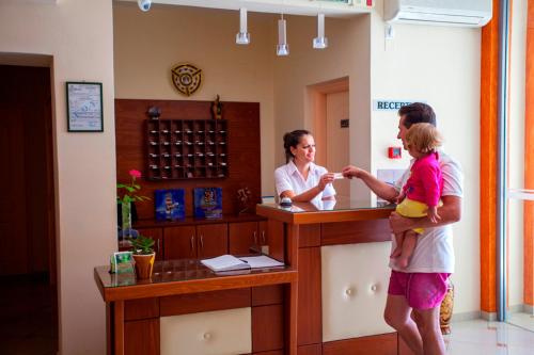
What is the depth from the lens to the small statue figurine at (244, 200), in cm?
637.9
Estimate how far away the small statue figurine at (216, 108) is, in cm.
626.2
